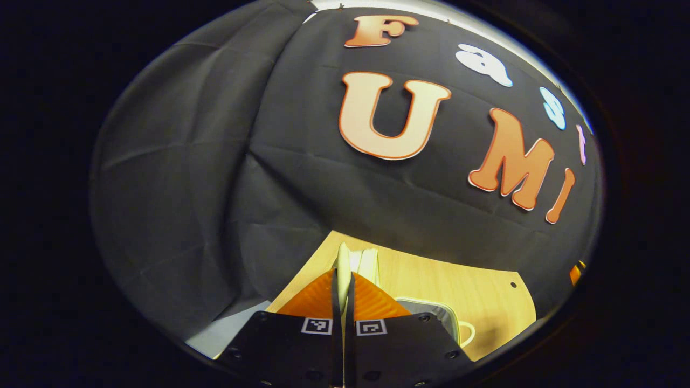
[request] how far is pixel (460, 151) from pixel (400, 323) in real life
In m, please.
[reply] I get 0.516 meters.
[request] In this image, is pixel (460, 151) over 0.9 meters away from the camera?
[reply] no
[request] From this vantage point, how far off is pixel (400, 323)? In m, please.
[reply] Around 0.060 meters.
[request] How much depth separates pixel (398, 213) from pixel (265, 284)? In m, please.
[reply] Just about 0.198 meters.
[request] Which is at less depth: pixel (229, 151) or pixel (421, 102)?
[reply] Pixel (421, 102) sits closer.
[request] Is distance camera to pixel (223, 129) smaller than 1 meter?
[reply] yes
